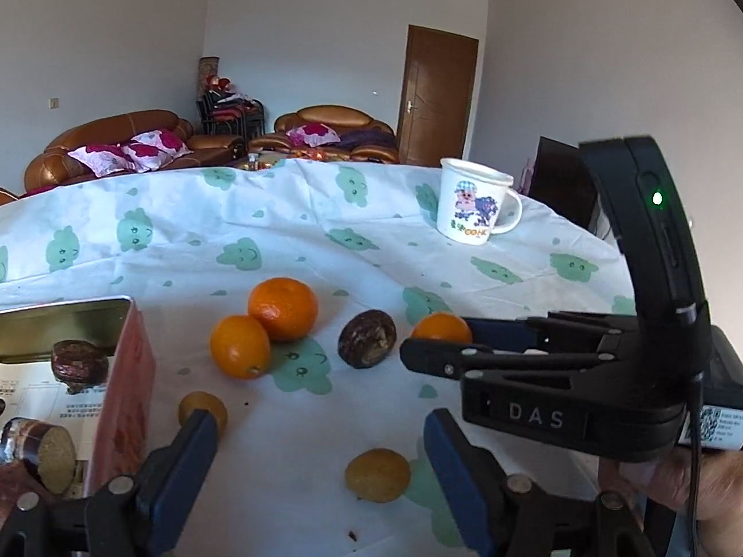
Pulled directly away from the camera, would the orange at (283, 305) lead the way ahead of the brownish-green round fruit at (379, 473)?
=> yes
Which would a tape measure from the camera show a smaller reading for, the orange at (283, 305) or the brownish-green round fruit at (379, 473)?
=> the brownish-green round fruit
